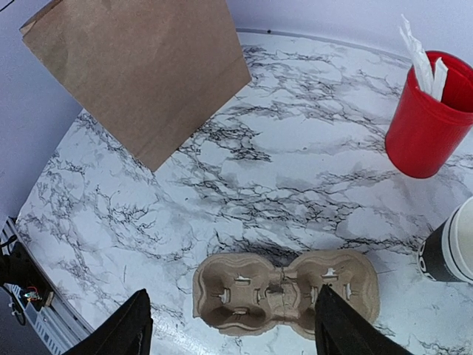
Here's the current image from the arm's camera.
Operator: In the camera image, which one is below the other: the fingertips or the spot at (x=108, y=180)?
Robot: the fingertips
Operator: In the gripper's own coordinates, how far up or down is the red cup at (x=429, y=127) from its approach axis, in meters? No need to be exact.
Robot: up by 0.04 meters
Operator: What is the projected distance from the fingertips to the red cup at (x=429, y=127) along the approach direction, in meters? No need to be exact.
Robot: 0.16 meters
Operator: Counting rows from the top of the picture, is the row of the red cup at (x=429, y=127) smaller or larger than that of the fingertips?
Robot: smaller
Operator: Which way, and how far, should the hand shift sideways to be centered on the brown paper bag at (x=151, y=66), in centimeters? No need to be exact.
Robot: left by 11 centimeters
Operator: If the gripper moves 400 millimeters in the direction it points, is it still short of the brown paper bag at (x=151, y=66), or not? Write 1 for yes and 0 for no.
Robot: 0
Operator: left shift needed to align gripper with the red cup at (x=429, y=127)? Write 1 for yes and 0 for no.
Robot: 0
